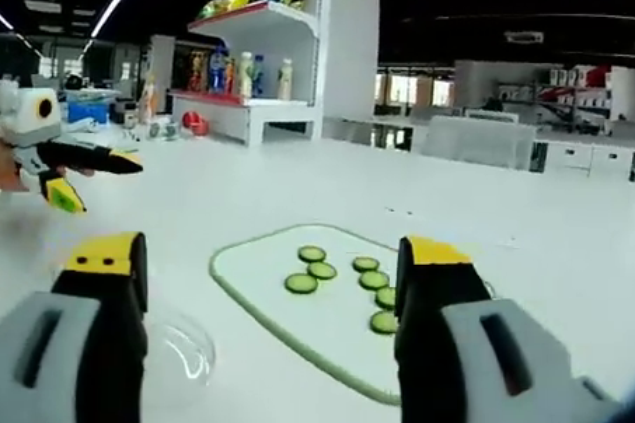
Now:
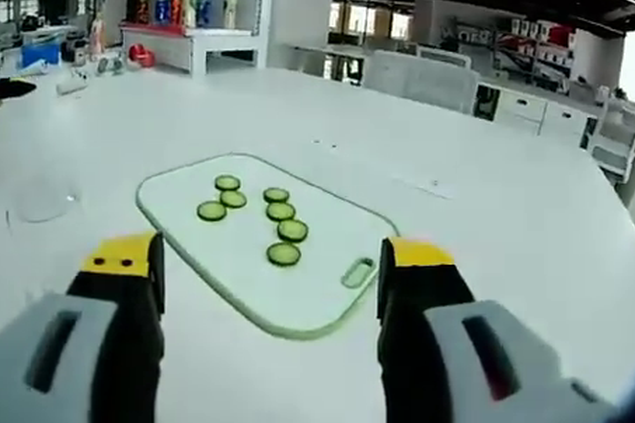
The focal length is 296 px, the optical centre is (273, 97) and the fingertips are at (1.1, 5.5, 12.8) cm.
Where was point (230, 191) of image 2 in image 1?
[317, 262]
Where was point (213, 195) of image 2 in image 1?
[300, 267]
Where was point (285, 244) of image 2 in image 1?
[385, 312]
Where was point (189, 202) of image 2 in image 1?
[274, 274]
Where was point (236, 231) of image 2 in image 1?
[331, 303]
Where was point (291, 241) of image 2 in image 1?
[391, 308]
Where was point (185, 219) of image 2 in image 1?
[271, 291]
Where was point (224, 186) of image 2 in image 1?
[310, 258]
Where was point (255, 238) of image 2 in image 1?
[354, 309]
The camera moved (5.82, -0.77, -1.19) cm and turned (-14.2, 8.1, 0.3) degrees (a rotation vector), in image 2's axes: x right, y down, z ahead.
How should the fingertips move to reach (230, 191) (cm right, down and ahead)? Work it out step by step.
In image 1: (317, 262)
Lens distortion: too large to triangulate
Depth by eye ≈ 34.7 cm
Right of the camera ≈ -5.3 cm
Down from the camera ≈ 11.5 cm
Offset = (right, down, depth) - fingertips = (-5.3, 11.5, 34.7) - (1.1, 5.5, 12.8) = (-6.4, 6.0, 21.9) cm
Would the fingertips close on that exact spot? no
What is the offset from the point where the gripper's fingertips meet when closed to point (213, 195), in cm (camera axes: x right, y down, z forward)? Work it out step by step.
In image 1: (300, 267)
Lens distortion: too large to triangulate
Depth by eye ≈ 34.1 cm
Right of the camera ≈ -7.3 cm
Down from the camera ≈ 12.0 cm
Offset = (right, down, depth) - fingertips = (-7.3, 12.0, 34.1) - (1.1, 5.5, 12.8) = (-8.4, 6.5, 21.3) cm
Would the fingertips close on that exact spot? no
